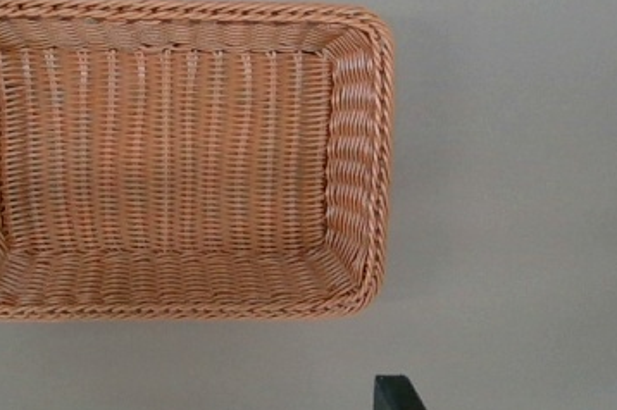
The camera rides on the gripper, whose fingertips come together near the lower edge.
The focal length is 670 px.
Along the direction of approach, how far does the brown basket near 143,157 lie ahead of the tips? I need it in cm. 39.2 centimeters ahead.
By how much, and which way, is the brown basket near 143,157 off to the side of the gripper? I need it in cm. Something like 5.4 centimeters to the left.
